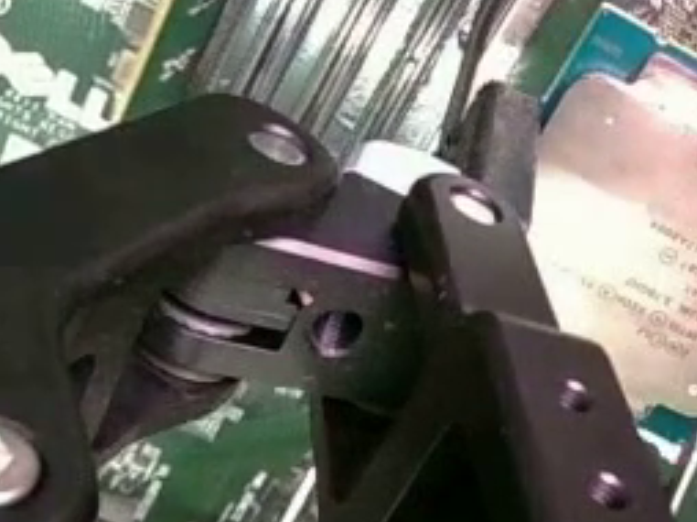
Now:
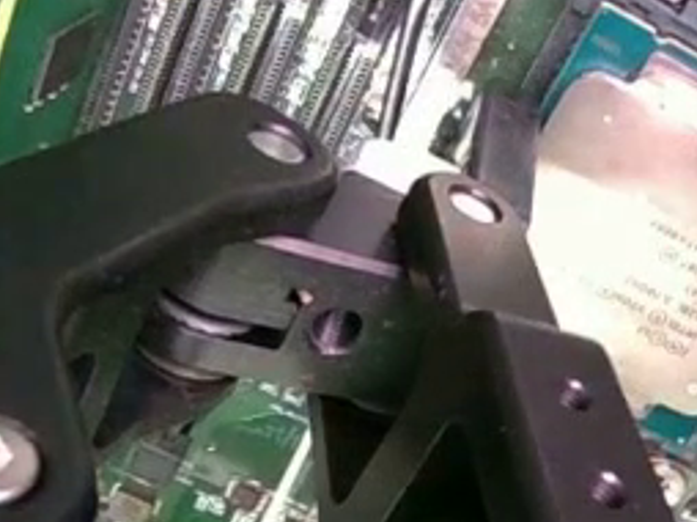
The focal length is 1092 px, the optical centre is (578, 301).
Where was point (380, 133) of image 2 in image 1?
[472, 53]
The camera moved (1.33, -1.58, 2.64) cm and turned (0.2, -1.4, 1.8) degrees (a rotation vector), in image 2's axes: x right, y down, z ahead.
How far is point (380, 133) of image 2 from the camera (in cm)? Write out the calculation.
In image 1: (472, 53)
Lens distortion: small
With the camera's turn undone = (472, 53) rotated by (-0.2, 1.4, -1.8) degrees = (491, 61)
Parallax in x = 491 - 380 = 111 px
Pixels from centre = 491 - 578 = -87 px
Depth = (focal length * move right - pixels from centre * move ahead) / parallax = (1092 * 1.33 - (-87) * 2.64) / 111 = (1452.36 - (-229.68)) / 111 = 1682.04 / 111 = 15.2 cm
